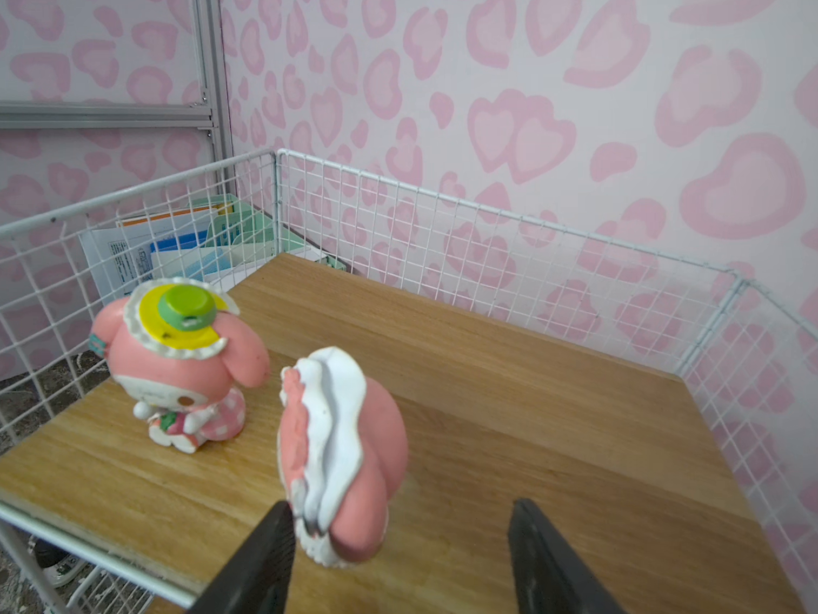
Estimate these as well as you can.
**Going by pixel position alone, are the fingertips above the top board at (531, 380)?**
no

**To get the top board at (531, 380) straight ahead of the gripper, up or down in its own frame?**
down

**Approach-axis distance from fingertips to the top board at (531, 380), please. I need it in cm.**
11 centimeters

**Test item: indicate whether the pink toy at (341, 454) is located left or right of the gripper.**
left

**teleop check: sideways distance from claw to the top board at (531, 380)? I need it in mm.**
right by 73 millimeters

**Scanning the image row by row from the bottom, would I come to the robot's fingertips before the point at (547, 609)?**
no

